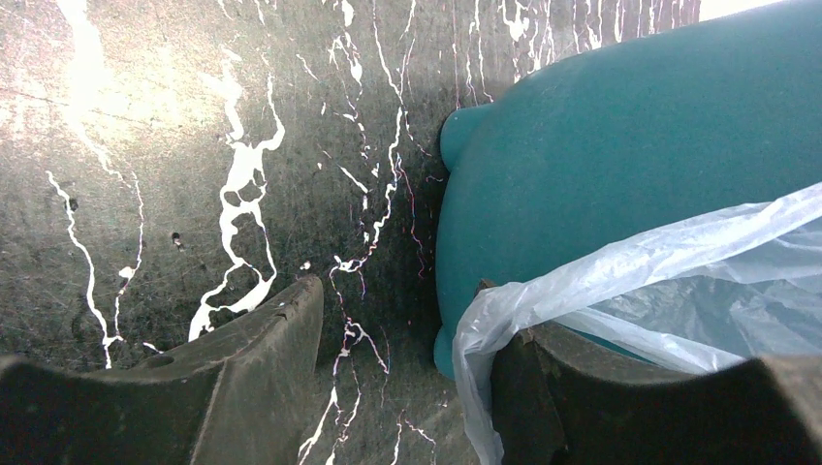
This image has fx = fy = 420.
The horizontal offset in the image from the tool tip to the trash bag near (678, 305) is 81mm to the right.
